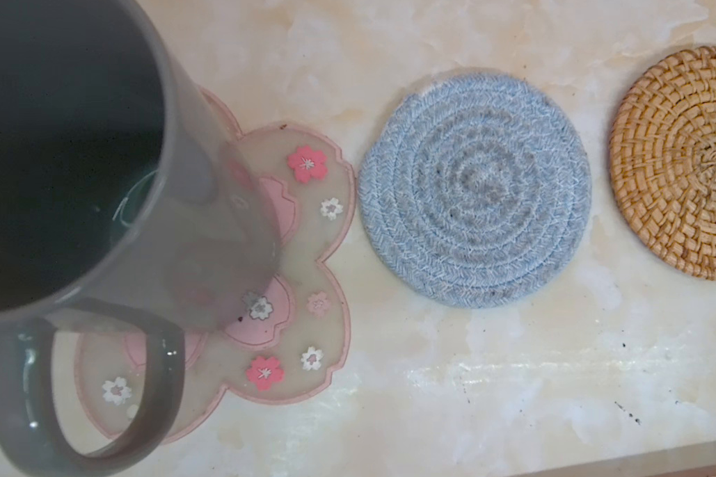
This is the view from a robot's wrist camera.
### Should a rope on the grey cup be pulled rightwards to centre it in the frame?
yes

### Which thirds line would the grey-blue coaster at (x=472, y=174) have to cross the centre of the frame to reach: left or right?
left

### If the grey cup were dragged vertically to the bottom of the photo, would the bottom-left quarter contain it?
yes

